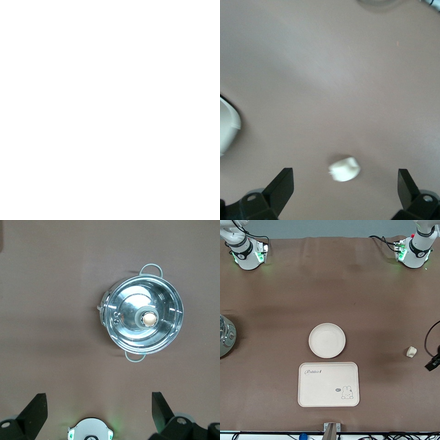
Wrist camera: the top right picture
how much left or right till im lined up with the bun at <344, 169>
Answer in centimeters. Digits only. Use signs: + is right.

-1.6

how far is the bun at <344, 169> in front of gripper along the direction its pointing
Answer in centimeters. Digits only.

21.7

